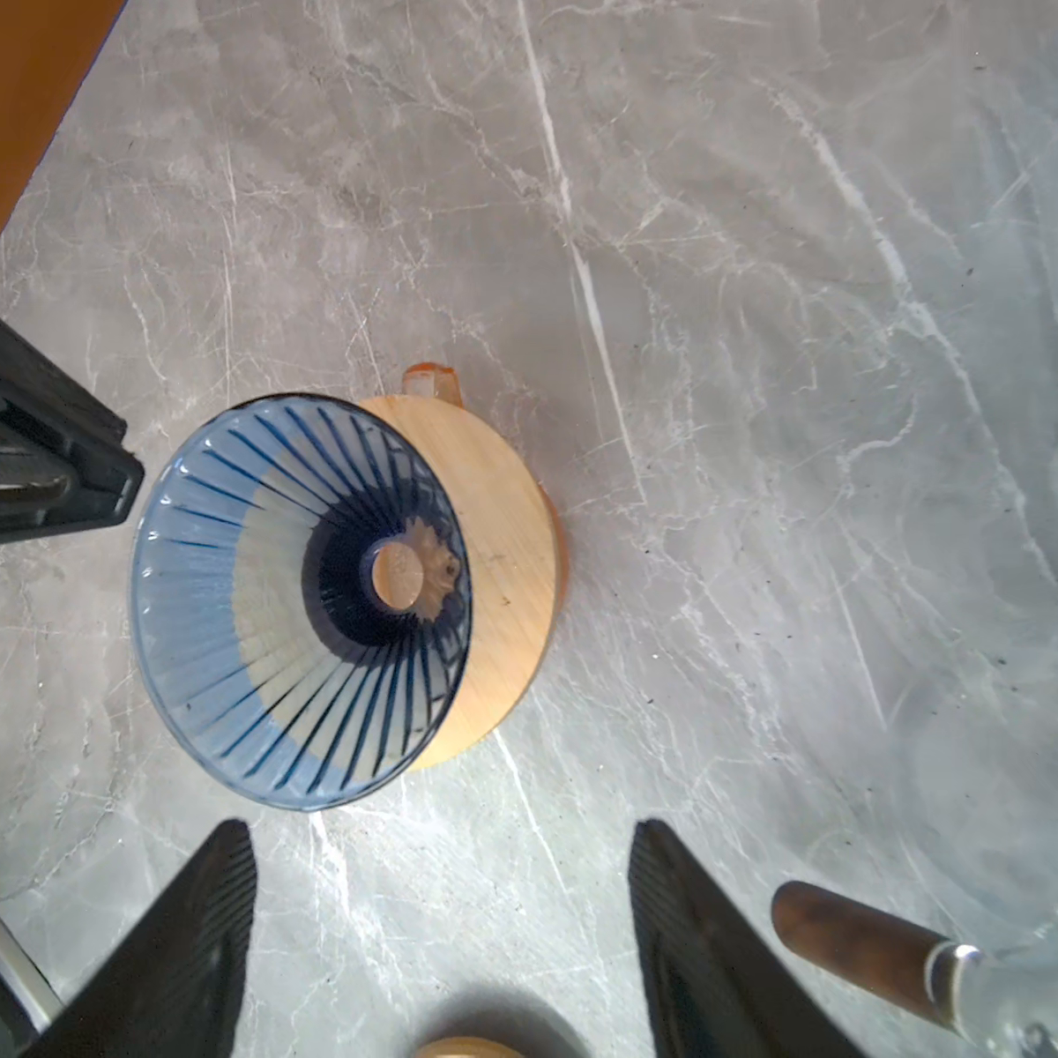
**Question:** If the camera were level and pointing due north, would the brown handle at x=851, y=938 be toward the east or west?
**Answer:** east

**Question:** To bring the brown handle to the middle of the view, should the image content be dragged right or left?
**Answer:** left

